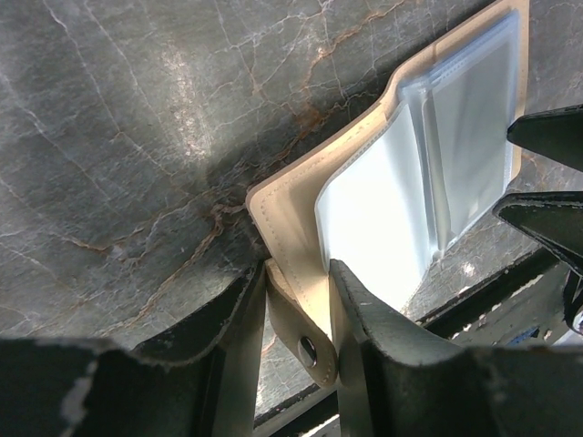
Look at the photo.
> Guess how far the point at 250,313 is from the lens. (Unit: centimeters)
The range from the camera to the point at 250,313 is 10.1 cm.
> So is the point at 122,174 further from the camera than 20 cm, would you say? True or false?
False
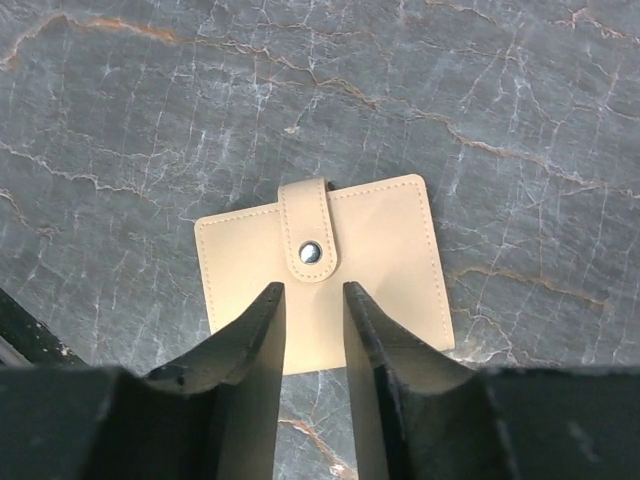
> Guess how far the point at 429,285 is from the lens. (Unit: centimeters)
The range from the camera to the point at 429,285 is 18.0 cm.
> So is the point at 280,351 further from the camera than 20 cm, would you say? True or false?
False
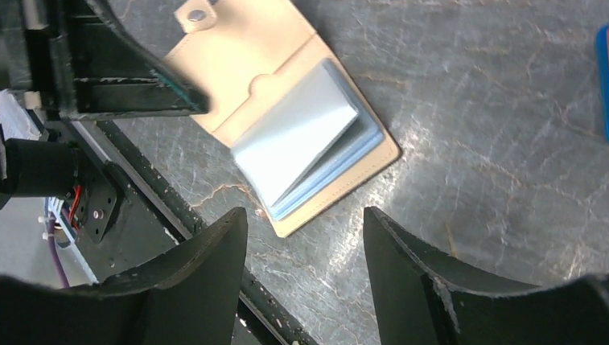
> Guess how far the point at 405,79 is from the lens. (Unit: centimeters)
The range from the camera to the point at 405,79 is 20.8 cm.
> So is the point at 0,39 further from the camera than 50 cm, would you say? True or false?
False
